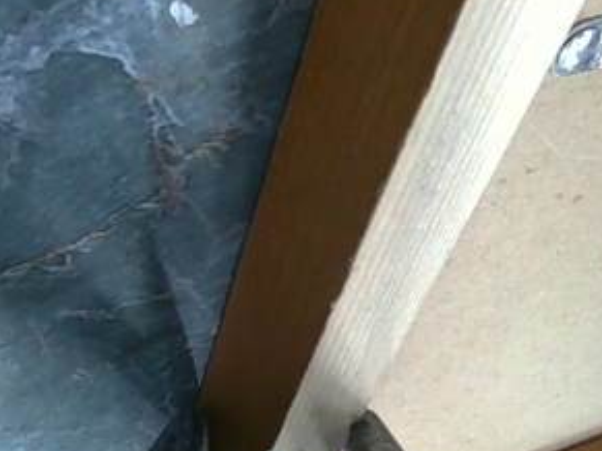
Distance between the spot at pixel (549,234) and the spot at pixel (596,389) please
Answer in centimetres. 7.9
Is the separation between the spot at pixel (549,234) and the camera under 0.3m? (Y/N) Y.
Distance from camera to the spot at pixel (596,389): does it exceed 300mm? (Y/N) N.
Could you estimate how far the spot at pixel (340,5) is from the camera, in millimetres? 96
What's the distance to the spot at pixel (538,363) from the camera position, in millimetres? 185
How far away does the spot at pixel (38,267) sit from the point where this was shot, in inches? 4.2
